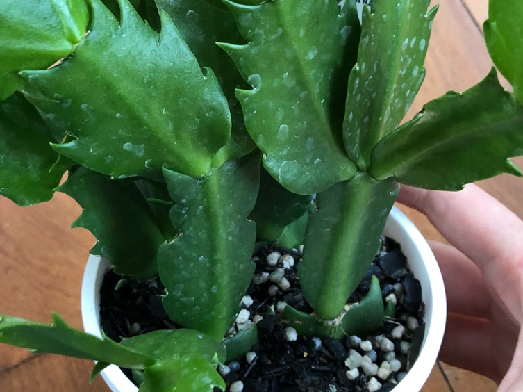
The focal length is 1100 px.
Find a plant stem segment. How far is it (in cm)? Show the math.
Location: (343, 240)
Edges: (316, 312), (369, 176)
Size in pixels = sqrt((369 - 316)**2 + (312 - 176)**2) = 146 px
Real size ~ 3.4 cm
Distance from the camera = focal length * real size / size in pixels = 1100 * 3.4 / 146 = 25.6 cm
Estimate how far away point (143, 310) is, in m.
0.28
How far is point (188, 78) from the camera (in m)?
0.23
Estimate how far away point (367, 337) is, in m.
0.28
